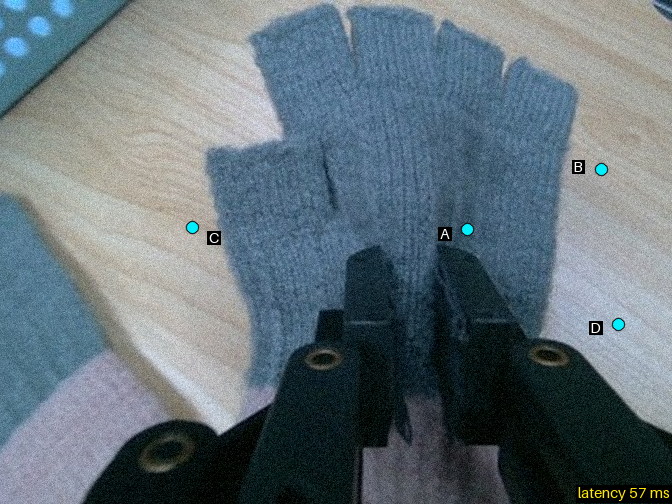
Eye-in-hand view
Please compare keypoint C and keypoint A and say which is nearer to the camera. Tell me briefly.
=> Keypoint A sits closer.
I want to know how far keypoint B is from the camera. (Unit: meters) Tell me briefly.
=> Roughly 0.200 metres from the viewpoint.
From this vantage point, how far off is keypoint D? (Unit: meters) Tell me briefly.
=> Looks like 0.179 metres.
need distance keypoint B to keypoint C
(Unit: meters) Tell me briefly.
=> I get 0.191 metres.
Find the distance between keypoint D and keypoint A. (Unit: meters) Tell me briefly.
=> Best guess: 0.113 metres.
